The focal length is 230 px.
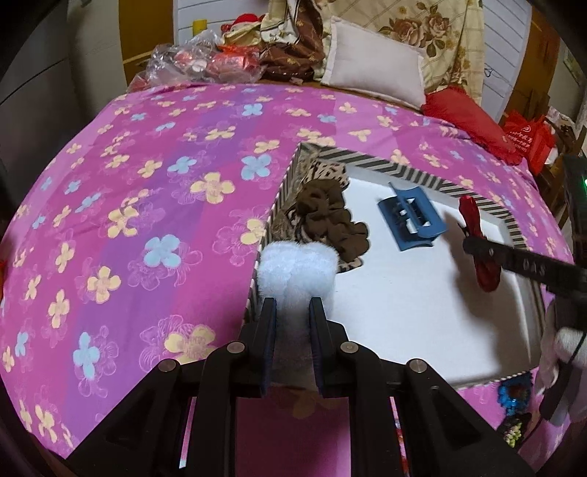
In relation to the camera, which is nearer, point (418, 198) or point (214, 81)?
point (418, 198)

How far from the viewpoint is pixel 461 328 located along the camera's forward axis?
0.156 metres

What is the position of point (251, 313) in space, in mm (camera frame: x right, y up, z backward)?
(-24, -38, -123)

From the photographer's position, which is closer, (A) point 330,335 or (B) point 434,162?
(A) point 330,335

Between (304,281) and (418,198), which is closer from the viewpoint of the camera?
(304,281)

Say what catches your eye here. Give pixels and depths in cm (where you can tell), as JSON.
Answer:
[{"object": "white fluffy scrunchie", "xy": [297, 269], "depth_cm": 12.3}, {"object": "red cushion", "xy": [469, 117]}, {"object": "leopard-and-brown scrunchie", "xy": [330, 220], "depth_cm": 17.8}, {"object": "striped-rim tray", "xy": [389, 167], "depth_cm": 23.0}]

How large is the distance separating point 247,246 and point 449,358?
0.202 m

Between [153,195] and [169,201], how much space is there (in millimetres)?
29

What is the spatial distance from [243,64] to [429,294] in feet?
2.550

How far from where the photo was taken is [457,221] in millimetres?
235

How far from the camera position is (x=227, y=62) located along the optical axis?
1.704 ft

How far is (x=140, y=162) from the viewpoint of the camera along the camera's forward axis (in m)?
0.253

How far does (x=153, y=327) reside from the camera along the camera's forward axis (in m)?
0.140

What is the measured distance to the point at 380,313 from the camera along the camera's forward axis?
162 millimetres

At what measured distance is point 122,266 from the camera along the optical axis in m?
0.164

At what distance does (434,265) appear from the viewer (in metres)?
0.193

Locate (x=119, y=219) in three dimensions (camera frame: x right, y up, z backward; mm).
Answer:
(-192, 30, -193)

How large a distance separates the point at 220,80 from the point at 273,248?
69.1 cm
